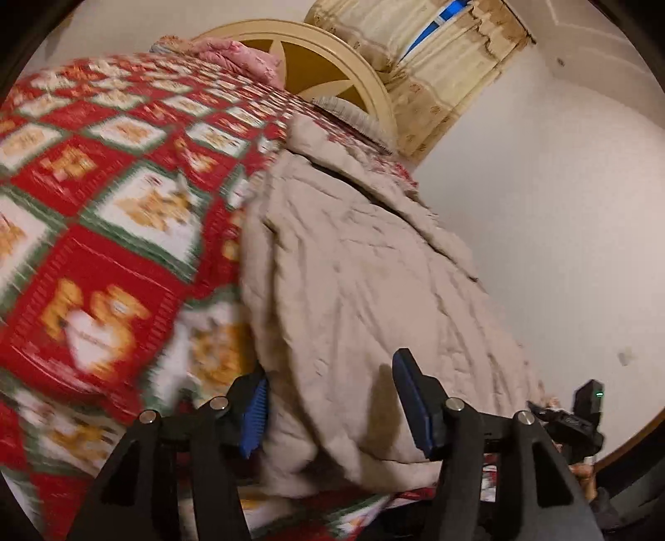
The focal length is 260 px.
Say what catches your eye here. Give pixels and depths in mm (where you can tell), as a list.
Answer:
- red bear quilt [104,233]
- beige quilted coat [366,291]: 146 mm

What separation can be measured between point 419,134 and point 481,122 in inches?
21.08

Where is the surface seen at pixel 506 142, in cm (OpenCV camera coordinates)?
(135.7, -110.5, 144.5)

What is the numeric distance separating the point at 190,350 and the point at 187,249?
59mm

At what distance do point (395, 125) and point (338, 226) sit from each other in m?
1.71

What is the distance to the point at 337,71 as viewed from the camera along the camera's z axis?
1.15m

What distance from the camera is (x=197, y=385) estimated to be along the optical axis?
9.3 cm

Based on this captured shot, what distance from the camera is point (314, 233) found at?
15.5 cm

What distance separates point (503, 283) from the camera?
4.372ft

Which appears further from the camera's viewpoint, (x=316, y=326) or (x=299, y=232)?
(x=299, y=232)

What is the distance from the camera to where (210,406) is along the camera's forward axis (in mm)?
70

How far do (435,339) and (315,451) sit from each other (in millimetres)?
107

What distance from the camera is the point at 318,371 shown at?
0.10 metres

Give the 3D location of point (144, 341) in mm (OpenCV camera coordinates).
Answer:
(-83, 26, 86)

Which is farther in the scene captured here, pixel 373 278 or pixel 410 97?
pixel 410 97

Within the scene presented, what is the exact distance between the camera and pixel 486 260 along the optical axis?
1.48 meters

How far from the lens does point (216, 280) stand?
0.419 feet

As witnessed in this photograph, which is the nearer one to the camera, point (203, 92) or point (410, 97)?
point (203, 92)
